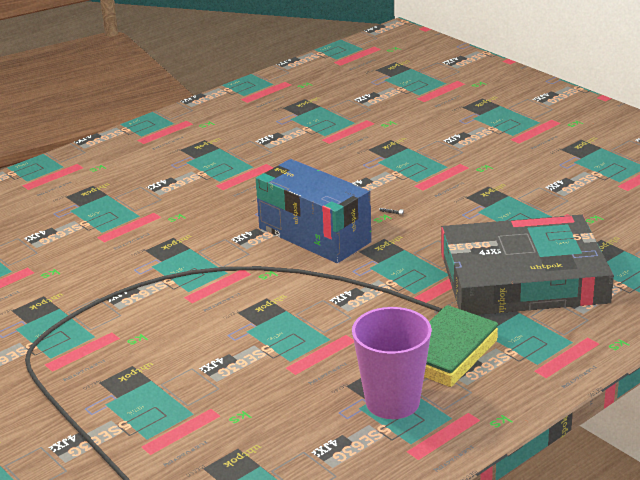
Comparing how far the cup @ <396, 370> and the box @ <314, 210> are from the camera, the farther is the box.
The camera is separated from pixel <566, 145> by 1.87 metres.
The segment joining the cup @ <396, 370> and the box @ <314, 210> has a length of 0.34 metres.
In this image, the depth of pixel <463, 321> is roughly 1.47 metres.
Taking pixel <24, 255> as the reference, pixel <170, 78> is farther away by 0.87 metres.
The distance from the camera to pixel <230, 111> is 2.00 metres.
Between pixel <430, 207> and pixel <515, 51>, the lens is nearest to pixel <430, 207>.
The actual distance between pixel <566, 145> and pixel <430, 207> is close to 0.26 metres.
